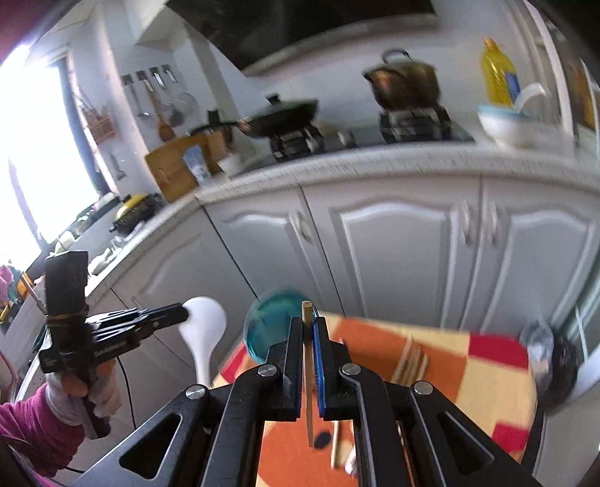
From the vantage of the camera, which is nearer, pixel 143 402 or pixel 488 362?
pixel 488 362

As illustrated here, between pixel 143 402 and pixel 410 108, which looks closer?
pixel 410 108

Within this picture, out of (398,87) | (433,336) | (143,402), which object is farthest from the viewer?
(143,402)

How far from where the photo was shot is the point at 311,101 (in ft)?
2.11

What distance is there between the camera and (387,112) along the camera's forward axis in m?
0.58

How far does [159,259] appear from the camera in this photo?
67.8cm

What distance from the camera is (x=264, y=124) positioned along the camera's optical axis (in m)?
0.66

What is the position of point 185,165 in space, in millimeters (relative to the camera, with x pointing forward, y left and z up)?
(945, 567, 487)

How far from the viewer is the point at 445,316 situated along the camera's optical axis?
639mm

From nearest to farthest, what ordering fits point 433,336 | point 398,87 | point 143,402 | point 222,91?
point 433,336 < point 398,87 < point 143,402 < point 222,91

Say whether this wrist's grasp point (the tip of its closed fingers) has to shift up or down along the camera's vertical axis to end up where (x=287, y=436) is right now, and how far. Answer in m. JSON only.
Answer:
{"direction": "down", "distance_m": 0.240}

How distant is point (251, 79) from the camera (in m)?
0.88

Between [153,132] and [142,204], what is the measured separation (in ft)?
1.19

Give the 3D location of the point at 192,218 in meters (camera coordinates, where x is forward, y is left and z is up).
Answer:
(0.779, 0.407, 0.174)

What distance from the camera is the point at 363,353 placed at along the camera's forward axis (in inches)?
15.07

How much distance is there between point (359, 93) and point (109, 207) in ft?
4.35

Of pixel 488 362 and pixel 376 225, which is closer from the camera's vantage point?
pixel 488 362

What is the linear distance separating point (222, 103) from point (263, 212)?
79.7cm

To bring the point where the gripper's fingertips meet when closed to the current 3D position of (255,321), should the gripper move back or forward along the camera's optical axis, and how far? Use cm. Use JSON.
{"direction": "forward", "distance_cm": 23.1}

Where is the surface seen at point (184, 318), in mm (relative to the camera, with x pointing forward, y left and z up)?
(223, 127, -57)

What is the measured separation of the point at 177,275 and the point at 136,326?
65.5cm

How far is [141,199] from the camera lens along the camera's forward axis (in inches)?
33.12

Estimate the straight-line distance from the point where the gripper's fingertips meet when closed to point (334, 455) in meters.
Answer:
0.28

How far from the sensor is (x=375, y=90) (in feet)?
1.68

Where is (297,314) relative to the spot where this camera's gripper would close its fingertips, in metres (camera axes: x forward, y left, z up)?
(0.245, 0.009, -0.043)

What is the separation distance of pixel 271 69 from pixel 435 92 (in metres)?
0.79

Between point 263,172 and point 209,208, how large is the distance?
1.048ft
